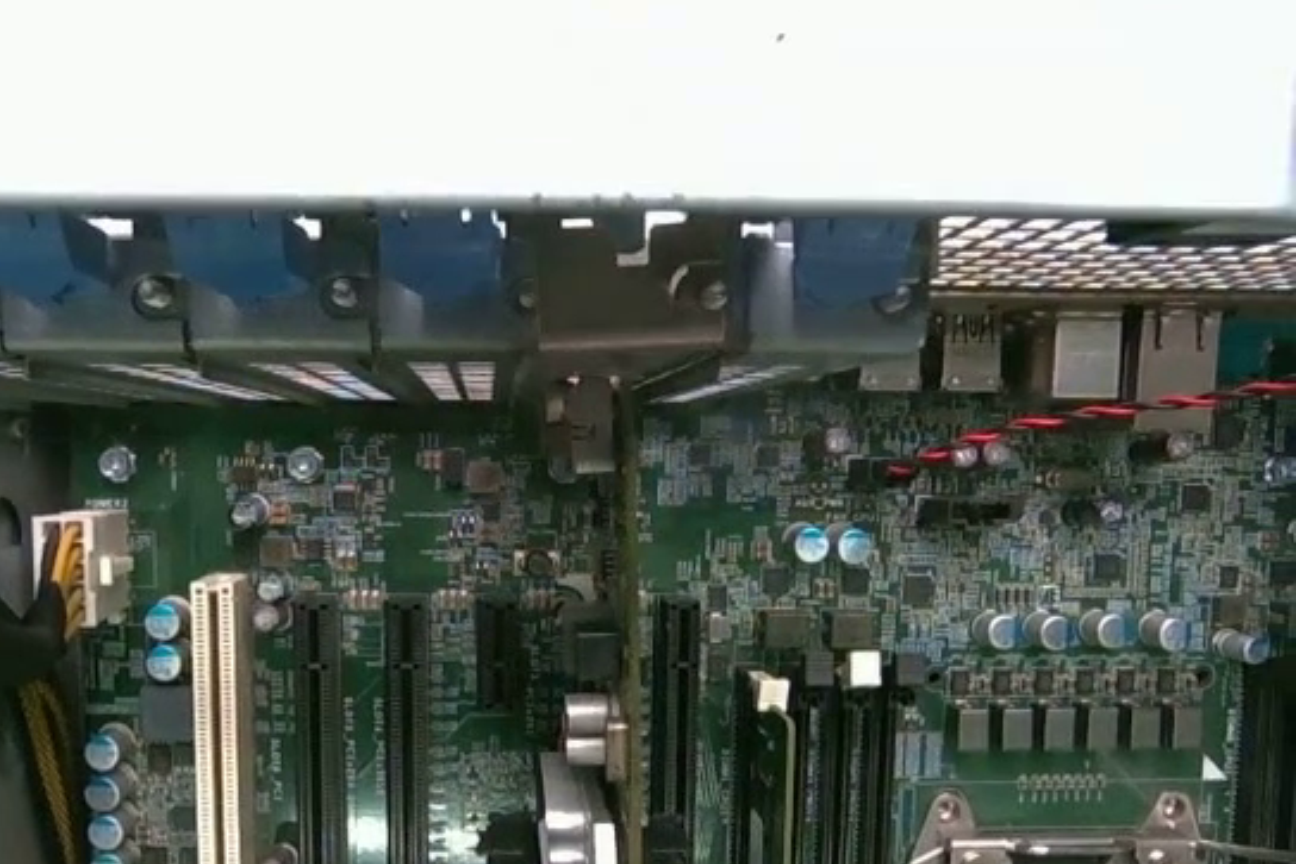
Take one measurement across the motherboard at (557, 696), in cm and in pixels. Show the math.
True span ~ 27.6 cm
Opposite edges: (84, 678), (1237, 723)
Apparent span = sqrt((1237 - 84)**2 + (723 - 678)**2) = 1154 px
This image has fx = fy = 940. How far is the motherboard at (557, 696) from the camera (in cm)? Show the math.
Depth = focal length * true span / apparent span = 940 * 27.6 / 1154 = 22.5 cm
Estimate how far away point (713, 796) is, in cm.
22.2
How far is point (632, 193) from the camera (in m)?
0.063
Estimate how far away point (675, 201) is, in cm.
6.4
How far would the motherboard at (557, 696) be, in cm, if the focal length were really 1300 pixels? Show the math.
Depth = focal length * true span / apparent span = 1300 * 27.6 / 1154 = 31.1 cm
